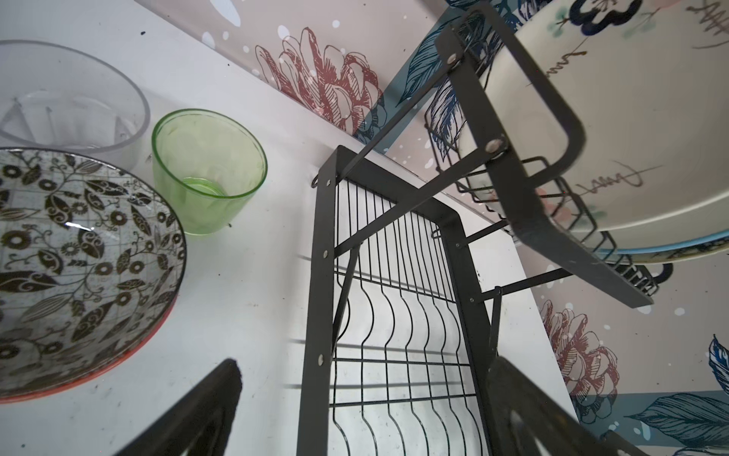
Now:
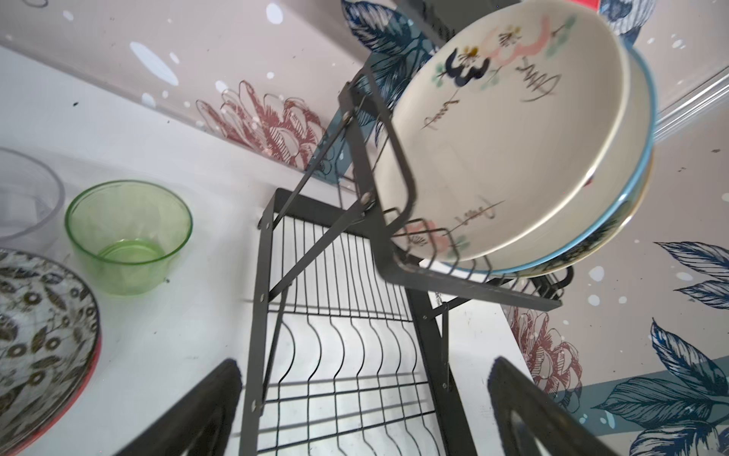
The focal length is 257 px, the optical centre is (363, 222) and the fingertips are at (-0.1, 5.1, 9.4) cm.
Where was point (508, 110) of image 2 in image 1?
[669, 59]
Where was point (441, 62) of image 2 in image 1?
[564, 6]
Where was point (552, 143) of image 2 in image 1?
out of view
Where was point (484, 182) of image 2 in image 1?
[620, 148]
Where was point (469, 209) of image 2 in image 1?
[599, 176]
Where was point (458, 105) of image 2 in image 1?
[584, 57]
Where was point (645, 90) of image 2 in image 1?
out of view
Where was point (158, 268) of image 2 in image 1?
[233, 206]
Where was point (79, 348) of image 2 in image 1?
[166, 274]
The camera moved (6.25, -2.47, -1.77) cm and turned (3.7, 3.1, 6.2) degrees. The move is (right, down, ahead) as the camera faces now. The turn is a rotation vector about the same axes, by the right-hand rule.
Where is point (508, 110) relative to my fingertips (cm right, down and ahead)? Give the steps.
Match in image 1: (669, 59)
Lens distortion: small
With the camera's turn undone = (669, 59) rotated by (-3.7, -3.1, -6.2) degrees = (610, 62)
Parallax in x = 610 - 508 = 102 px
Pixels from centre = 610 - 363 = 247 px
Depth = (focal length * move right - pixels from centre * move ahead) / parallax = (257 * 6.25 - 247 * (-1.77)) / 102 = (1606.25 - (-437.19)) / 102 = 2043.44 / 102 = 20.0 cm
Right of the camera ~ 11.3 cm
Down from the camera ~ -8.2 cm
Offset = (right, down, depth) - fingertips = (11.3, -8.2, 20.0) - (-0.1, 5.1, 9.4) = (11.4, -13.3, 10.6) cm
Would the fingertips close on that exact spot? no
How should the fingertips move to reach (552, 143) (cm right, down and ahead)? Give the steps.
Match in image 1: out of view, so can't triangulate
Depth ~ 16.2 cm
Right of the camera ~ 12.0 cm
Down from the camera ~ -4.7 cm
Offset = (right, down, depth) - fingertips = (12.0, -4.7, 16.2) - (-0.1, 5.1, 9.4) = (12.1, -9.8, 6.8) cm
Would the fingertips close on that exact spot? no
